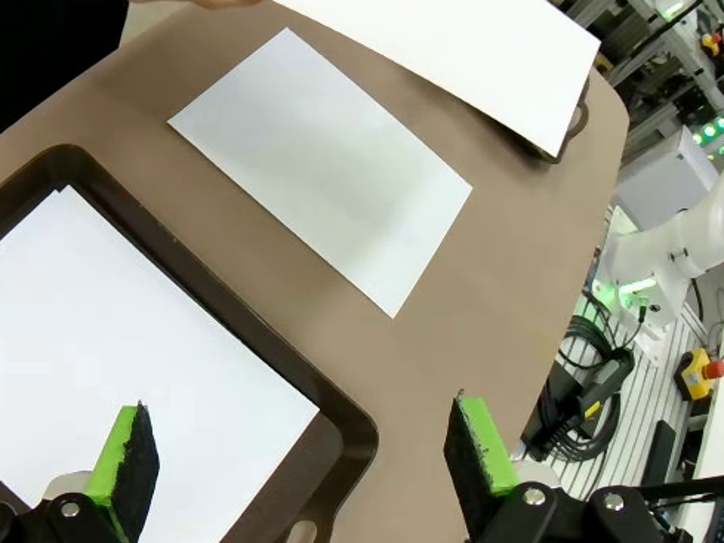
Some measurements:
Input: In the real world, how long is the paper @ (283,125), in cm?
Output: 29.2
